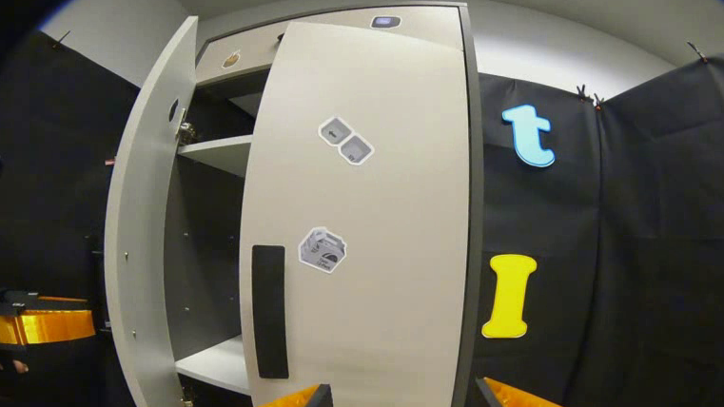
Input: Looking at this photo, what's the depth of the spot at pixel 489,113?
1) 72.8 in
2) 43.5 in
3) 26.0 in
4) 15.5 in
Output: 2
Input: Camera-to-spot at pixel 514,288 range?
1) 24.3 in
2) 36.1 in
Output: 2
Input: how far away is the spot at pixel 197,327 from the camera in this shot
1) 19.9 in
2) 29.5 in
Output: 1
